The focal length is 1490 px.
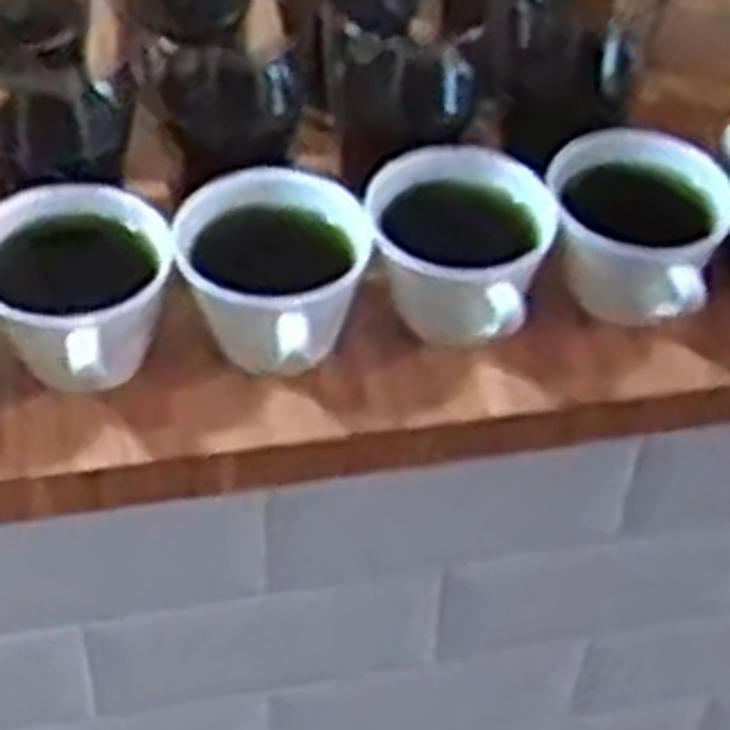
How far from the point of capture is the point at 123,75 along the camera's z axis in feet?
2.455

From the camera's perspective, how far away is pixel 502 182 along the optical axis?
75.9cm

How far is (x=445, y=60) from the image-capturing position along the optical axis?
2.569 feet

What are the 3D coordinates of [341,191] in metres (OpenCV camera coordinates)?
(-0.011, -0.084, 0.733)

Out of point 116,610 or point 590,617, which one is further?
point 590,617

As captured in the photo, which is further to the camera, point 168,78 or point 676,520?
point 676,520

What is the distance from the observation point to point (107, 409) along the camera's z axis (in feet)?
2.344

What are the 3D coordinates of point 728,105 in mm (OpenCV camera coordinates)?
(214, -152, 882)

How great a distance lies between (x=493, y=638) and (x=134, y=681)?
0.218m

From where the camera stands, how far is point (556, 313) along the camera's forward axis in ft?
2.519

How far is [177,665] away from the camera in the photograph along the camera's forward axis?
0.852 meters

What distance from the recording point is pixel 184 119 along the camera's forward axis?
76.1 cm

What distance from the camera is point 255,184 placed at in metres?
0.730

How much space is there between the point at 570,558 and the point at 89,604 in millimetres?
273

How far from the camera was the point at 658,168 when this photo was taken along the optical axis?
0.771m

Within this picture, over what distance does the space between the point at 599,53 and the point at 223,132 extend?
229 millimetres

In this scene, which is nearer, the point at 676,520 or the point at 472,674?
the point at 676,520

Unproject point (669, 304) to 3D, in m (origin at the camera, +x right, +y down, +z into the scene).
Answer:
(0.149, -0.029, 0.728)

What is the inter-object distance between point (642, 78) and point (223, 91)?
25.7cm

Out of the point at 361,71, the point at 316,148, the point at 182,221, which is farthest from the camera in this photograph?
the point at 316,148

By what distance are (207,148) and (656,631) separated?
16.74 inches

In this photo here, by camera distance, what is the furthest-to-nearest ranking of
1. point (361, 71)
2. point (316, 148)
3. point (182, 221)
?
1. point (316, 148)
2. point (361, 71)
3. point (182, 221)

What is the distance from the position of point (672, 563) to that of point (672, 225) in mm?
221
